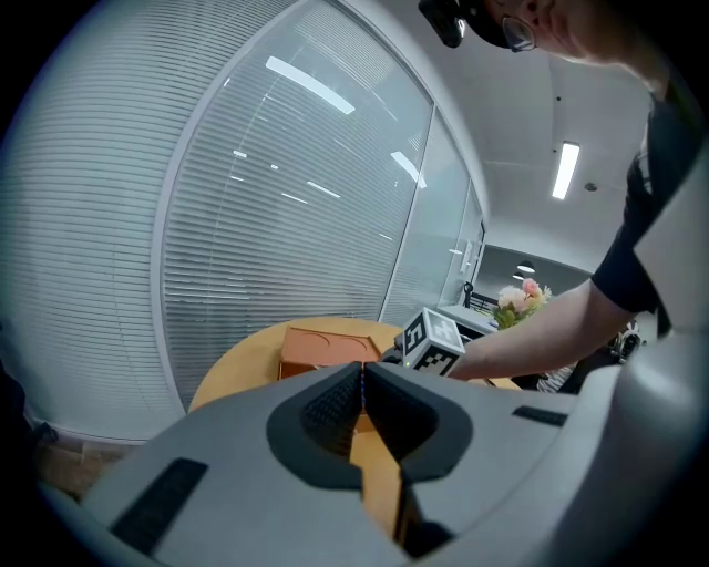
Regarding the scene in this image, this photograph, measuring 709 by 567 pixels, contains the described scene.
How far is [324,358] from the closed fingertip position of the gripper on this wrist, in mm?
287

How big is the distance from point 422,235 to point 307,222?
2.844 ft

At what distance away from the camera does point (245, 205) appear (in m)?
0.443

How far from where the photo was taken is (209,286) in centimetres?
44.2

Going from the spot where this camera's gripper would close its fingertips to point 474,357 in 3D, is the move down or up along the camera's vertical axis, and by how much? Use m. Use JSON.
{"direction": "down", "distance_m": 0.063}

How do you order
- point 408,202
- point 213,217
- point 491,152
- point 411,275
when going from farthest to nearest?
point 491,152
point 411,275
point 408,202
point 213,217

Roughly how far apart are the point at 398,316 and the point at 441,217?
2.973 ft

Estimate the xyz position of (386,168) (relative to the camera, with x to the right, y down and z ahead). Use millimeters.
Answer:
(153, -575, 750)

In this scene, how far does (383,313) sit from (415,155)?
104.2 cm

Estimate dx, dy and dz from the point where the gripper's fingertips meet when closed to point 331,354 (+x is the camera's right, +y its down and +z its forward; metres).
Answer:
(-0.065, 0.121, 0.265)

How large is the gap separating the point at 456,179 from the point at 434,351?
5.900 feet

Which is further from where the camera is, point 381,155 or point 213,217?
point 381,155

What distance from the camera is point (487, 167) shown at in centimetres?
200.2

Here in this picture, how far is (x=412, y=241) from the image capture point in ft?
3.533

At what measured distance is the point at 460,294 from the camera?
2504 millimetres

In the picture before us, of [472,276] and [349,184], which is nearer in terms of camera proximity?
[349,184]

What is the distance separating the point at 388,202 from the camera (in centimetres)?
83.2

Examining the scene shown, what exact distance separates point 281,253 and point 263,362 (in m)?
0.374

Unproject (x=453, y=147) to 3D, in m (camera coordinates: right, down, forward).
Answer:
(0.894, -1.229, 1.158)

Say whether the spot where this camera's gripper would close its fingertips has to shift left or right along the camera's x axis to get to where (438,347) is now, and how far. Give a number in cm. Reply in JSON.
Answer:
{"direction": "right", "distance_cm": 9.5}

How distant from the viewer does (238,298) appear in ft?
1.694

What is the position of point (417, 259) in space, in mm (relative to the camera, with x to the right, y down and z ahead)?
(449, -162, 1183)

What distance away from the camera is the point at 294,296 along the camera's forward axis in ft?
2.153

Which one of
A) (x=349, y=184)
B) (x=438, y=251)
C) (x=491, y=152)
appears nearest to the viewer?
(x=349, y=184)

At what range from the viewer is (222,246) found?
436 millimetres

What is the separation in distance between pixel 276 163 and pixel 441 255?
149.2 cm
